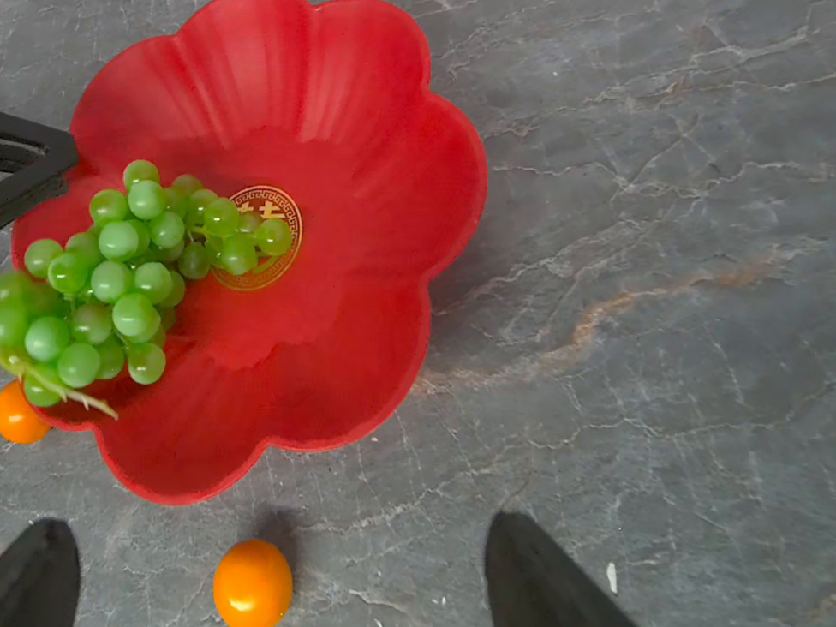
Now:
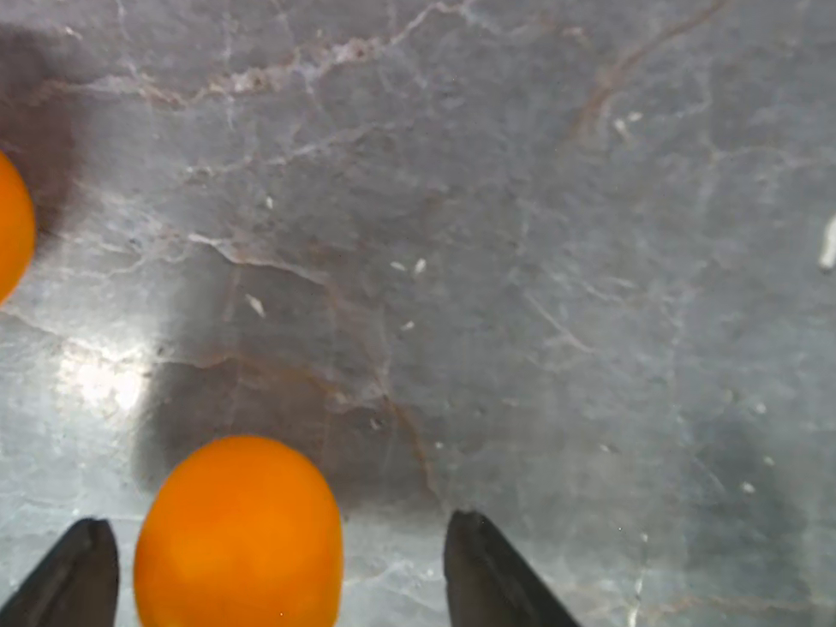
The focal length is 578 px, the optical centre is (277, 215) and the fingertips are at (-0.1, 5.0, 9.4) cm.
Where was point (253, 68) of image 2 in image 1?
[368, 517]
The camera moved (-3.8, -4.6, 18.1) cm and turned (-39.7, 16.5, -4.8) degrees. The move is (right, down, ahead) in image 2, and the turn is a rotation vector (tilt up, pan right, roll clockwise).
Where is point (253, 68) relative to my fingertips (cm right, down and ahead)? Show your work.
In image 1: (368, 517)
Lens distortion: small, but non-square pixels can throw off triangulation
Estimated depth: about 8.9 cm
Right of the camera: about -0.4 cm
Down from the camera: about -2.1 cm
Offset = (right, down, depth) - fingertips = (-0.4, -2.1, 8.9) - (-0.1, 5.0, 9.4) = (-0.3, -7.1, -0.5) cm
Between the fingers? no
